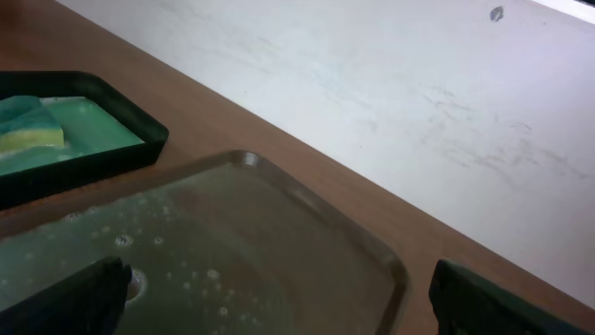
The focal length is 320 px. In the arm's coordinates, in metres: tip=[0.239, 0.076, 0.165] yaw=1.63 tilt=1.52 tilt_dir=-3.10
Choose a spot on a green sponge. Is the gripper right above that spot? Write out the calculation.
Green sponge: pixel (10, 127)
Going straight down, the gripper lands: below the image
Error right in the image ≈ -0.239 m
Error up in the image ≈ 0.231 m
Image right, in the arm's axes = (cos(yaw), sin(yaw)) = (cos(1.63), sin(1.63)) = (-0.059, 0.998)
Image up, in the arm's axes = (-sin(yaw), cos(yaw)) = (-0.998, -0.059)
Move = error right * image right + error up * image up = -0.239 * (-0.059, 0.998) + 0.231 * (-0.998, -0.059) = (-0.216, -0.252) m
Goal = tip + move = (0.239, 0.076) + (-0.216, -0.252) = (0.023, -0.176) m
Distance to move = sqrt((-0.216)^2 + (-0.252)^2) = 0.332 m
Lined up (within 0.02 m)? 0.332 >= 0.02, so no
